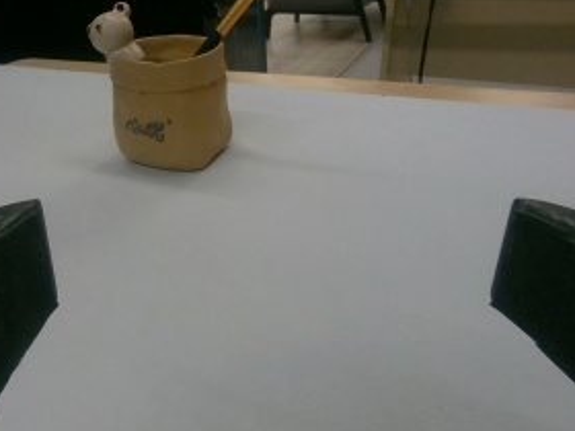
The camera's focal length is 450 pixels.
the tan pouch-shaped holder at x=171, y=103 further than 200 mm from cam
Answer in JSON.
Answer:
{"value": true}
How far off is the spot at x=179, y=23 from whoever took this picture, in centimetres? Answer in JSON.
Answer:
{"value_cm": 146.7}
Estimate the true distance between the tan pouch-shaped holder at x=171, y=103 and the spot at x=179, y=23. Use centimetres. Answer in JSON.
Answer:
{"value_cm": 134.6}
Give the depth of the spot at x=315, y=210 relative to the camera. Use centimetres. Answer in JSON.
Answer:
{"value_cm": 26.4}
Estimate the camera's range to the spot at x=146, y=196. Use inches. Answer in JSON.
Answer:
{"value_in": 11.2}
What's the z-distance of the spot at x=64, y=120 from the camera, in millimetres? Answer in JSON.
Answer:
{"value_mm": 405}
